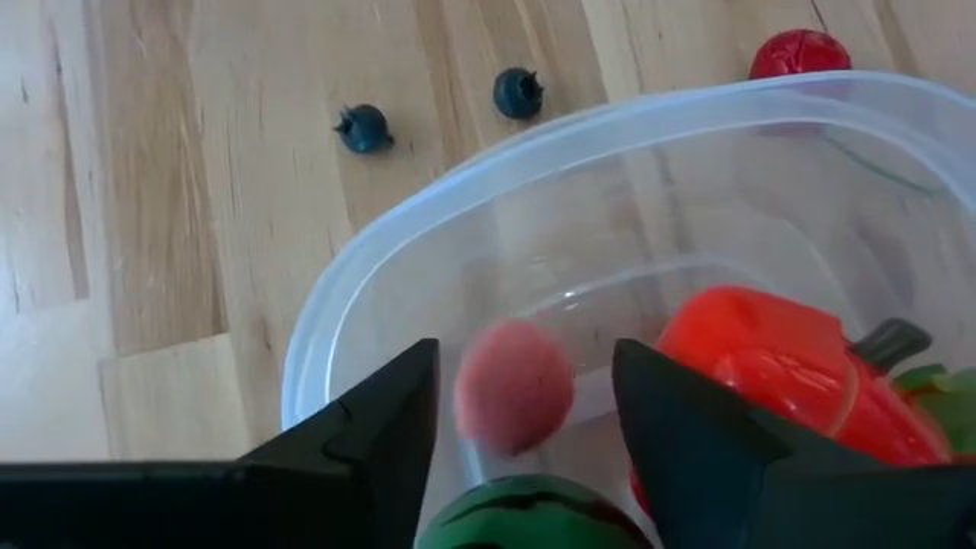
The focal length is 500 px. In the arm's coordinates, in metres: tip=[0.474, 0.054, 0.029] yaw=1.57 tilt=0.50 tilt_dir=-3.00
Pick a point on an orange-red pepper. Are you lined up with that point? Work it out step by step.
Orange-red pepper: pixel (778, 366)
Spot straight below the gripper: (537, 363)
Offset right in the image: about 0.041 m
Offset up in the image: about 0.001 m
Image right, in the arm's axes = (cos(yaw), sin(yaw)) = (cos(1.57), sin(1.57)) = (0.001, 1.000)
Image up, in the arm's axes = (-sin(yaw), cos(yaw)) = (-1.000, 0.001)
Move = offset right * image right + offset up * image up = 0.041 * (0.001, 1.000) + 0.001 * (-1.000, 0.001) = (-0.001, 0.041) m
Goal = tip + move = (0.474, 0.054) + (-0.001, 0.041) = (0.473, 0.095) m
Distance to move = sqrt((-0.001)^2 + 0.041^2) = 0.041 m
Lined up (within 0.02 m)? 0.041 >= 0.02, so no
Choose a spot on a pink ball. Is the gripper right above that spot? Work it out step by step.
Pink ball: pixel (513, 386)
Spot straight below the gripper: (537, 363)
Offset right in the image: about -0.006 m
Offset up in the image: about -0.006 m
Image right, in the arm's axes = (cos(yaw), sin(yaw)) = (cos(1.57), sin(1.57)) = (0.001, 1.000)
Image up, in the arm's axes = (-sin(yaw), cos(yaw)) = (-1.000, 0.001)
Move = offset right * image right + offset up * image up = -0.006 * (0.001, 1.000) + (-0.006) * (-1.000, 0.001) = (0.006, -0.006) m
Goal = tip + move = (0.474, 0.054) + (0.006, -0.006) = (0.480, 0.048) m
Distance to move = sqrt(0.006^2 + (-0.006)^2) = 0.008 m
Lined up (within 0.02 m)? 0.008 < 0.02, so yes
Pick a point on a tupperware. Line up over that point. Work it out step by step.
Tupperware: pixel (456, 243)
Spot straight below the gripper: (537, 363)
Offset right in the image: about -0.023 m
Offset up in the image: about 0.035 m
Image right, in the arm's axes = (cos(yaw), sin(yaw)) = (cos(1.57), sin(1.57)) = (0.001, 1.000)
Image up, in the arm's axes = (-sin(yaw), cos(yaw)) = (-1.000, 0.001)
Move = offset right * image right + offset up * image up = -0.023 * (0.001, 1.000) + 0.035 * (-1.000, 0.001) = (-0.035, -0.023) m
Goal = tip + move = (0.474, 0.054) + (-0.035, -0.023) = (0.439, 0.031) m
Distance to move = sqrt((-0.035)^2 + (-0.023)^2) = 0.042 m
Lined up already (within 0.02 m)? 0.042 >= 0.02, so no
